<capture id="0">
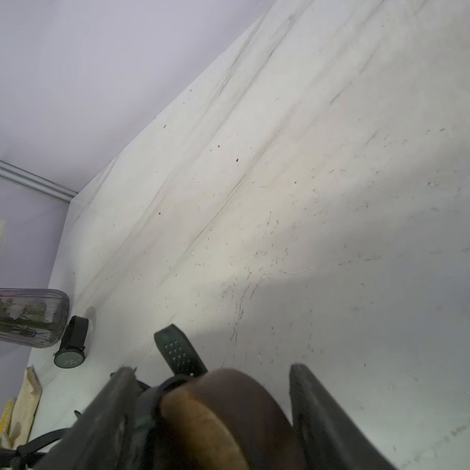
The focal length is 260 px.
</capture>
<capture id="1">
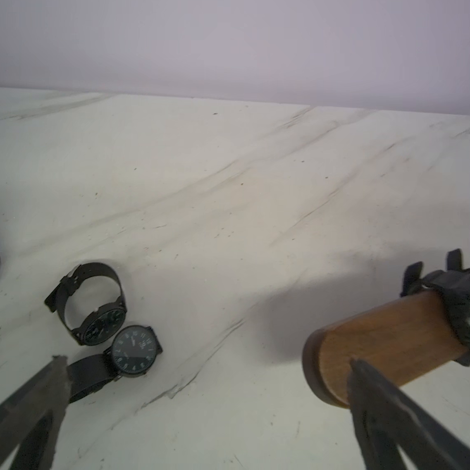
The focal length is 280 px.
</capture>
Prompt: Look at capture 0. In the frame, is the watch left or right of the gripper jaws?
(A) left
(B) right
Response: A

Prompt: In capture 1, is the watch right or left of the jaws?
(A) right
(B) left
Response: B

